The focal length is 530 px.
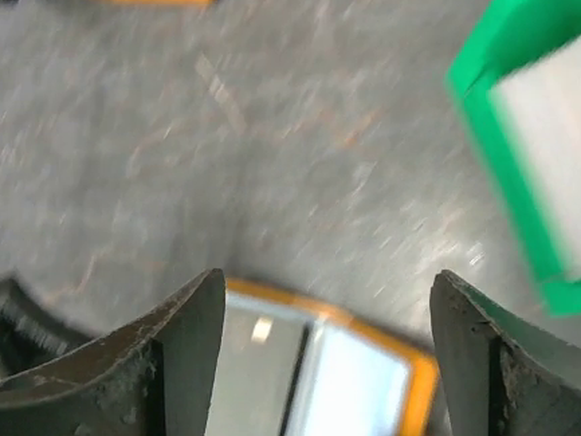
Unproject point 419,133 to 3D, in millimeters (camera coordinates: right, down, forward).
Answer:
(70, -46, 281)

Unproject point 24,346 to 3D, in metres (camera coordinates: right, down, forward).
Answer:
(-0.132, 0.064, 0.271)

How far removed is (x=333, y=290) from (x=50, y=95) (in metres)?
0.318

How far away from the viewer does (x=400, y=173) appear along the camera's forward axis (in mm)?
286

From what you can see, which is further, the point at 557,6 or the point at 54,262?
the point at 54,262

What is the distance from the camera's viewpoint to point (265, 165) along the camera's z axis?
1.108 ft

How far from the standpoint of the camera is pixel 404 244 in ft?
0.931

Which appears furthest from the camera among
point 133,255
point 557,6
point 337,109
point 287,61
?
point 133,255

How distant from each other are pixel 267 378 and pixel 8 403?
255mm

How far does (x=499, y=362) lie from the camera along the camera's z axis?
88 mm

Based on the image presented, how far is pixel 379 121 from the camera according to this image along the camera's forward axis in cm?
29.4

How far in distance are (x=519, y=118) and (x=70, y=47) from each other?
1.269 feet

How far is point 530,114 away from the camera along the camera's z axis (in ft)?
0.658

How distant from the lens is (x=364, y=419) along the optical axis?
27.6cm

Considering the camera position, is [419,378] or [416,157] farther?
[416,157]

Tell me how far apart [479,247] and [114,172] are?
0.284m

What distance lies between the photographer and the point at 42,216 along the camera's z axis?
469 mm

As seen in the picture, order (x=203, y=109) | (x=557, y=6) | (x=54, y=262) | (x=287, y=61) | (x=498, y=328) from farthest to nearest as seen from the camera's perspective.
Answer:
(x=54, y=262), (x=203, y=109), (x=287, y=61), (x=557, y=6), (x=498, y=328)

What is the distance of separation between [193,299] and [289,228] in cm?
20.5

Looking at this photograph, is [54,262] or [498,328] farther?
[54,262]

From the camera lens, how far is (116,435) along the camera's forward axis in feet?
0.257

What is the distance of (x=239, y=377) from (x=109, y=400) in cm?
24.9

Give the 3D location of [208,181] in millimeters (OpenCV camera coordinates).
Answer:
(-55, -25, 364)
